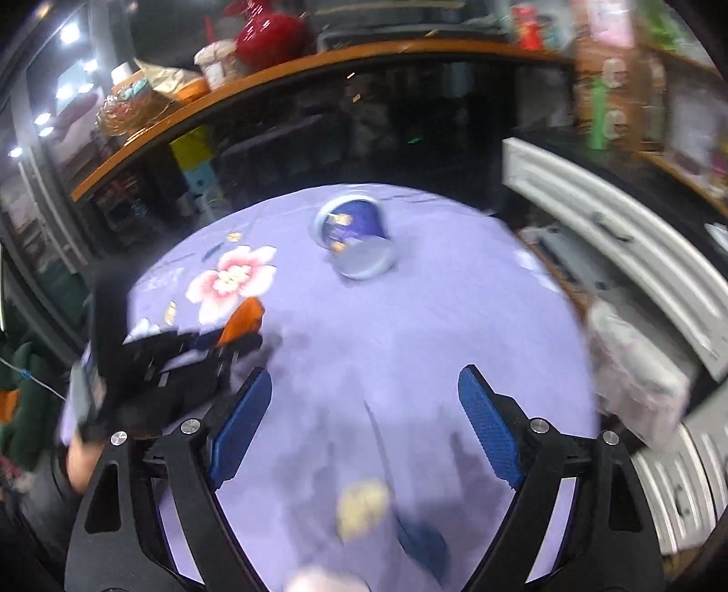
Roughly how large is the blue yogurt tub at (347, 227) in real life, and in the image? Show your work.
True span ≈ 9.5 cm
Opposite edges: (337, 197), (367, 278)
Span in pixels = √((367 - 337)² + (278 - 197)²) = 86 px
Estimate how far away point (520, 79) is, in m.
0.79
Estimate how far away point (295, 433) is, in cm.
19.9
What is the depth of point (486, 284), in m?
0.27
